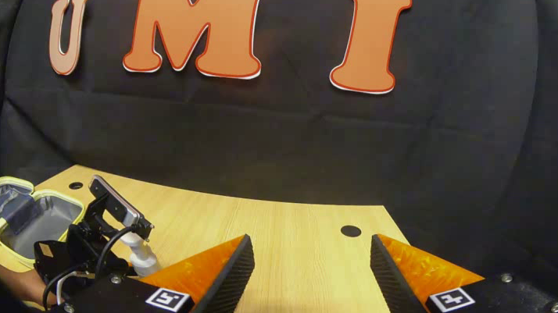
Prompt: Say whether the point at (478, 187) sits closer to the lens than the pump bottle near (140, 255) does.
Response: no

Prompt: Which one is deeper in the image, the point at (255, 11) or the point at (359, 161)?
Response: Out of the point at (359, 161) and the point at (255, 11), the one further from the camera is the point at (359, 161).

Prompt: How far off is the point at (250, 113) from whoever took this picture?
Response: The point at (250, 113) sits 59.0 cm from the camera.

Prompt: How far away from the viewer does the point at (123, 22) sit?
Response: Along the camera's viewing axis, the point at (123, 22) is 46.7 cm out.

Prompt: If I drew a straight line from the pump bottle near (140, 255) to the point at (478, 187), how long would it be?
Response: As the crow flies, the pump bottle near (140, 255) to the point at (478, 187) is 96.0 cm.

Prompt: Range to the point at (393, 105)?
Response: The point at (393, 105) has a depth from the camera of 56.5 cm.

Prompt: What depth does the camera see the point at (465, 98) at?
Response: The distance from the camera to the point at (465, 98) comes out to 53.9 cm.

